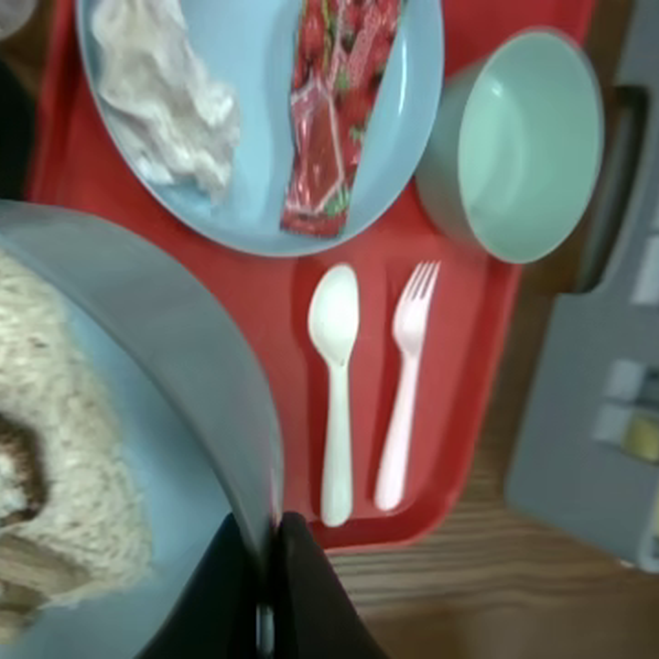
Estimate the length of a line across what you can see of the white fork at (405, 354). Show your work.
Physical span: about 15.4 cm
Edge pixels: (382, 509), (420, 263)
Span in pixels = sqrt((420 - 382)^2 + (509 - 263)^2) = 249 px
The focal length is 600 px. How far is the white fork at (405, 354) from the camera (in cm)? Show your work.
Depth = focal length * physical span / span in pixels = 600 * 15.4 / 249 = 37.1 cm
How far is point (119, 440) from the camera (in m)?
0.112
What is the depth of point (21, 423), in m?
0.117
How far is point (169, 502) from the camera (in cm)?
11.2
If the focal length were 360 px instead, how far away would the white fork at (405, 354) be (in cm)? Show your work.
Depth = focal length * physical span / span in pixels = 360 * 15.4 / 249 = 22.3 cm
